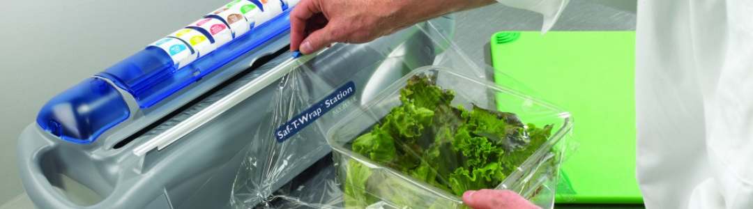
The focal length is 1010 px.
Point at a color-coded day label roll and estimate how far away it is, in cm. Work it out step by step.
Position in the image: (176, 51)
Edge pixels: (157, 40), (193, 60)
Span in the image = sqrt((193 - 157)^2 + (60 - 40)^2) = 41 px
Real span: about 5.1 cm
Depth = focal length * real span / span in the image = 1010 * 5.1 / 41 = 125.6 cm
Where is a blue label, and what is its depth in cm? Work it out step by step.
Position in the image: (314, 112)
Edge pixels: (275, 138), (355, 85)
Span in the image = sqrt((355 - 275)^2 + (138 - 85)^2) = 96 px
Real span: about 11.9 cm
Depth = focal length * real span / span in the image = 1010 * 11.9 / 96 = 125.2 cm
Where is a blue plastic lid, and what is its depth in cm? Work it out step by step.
Position in the image: (169, 78)
Edge pixels: (118, 86), (288, 28)
Span in the image = sqrt((288 - 118)^2 + (86 - 28)^2) = 180 px
Real span: about 22.2 cm
Depth = focal length * real span / span in the image = 1010 * 22.2 / 180 = 124.6 cm
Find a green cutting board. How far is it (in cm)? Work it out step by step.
Position in the image: (588, 101)
Edge pixels: (551, 31), (629, 203)
Span in the image = sqrt((629 - 551)^2 + (203 - 31)^2) = 189 px
Real span: about 28.9 cm
Depth = focal length * real span / span in the image = 1010 * 28.9 / 189 = 154.4 cm
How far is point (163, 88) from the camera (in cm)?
124.5
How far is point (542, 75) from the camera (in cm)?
159.0
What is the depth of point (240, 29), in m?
1.310
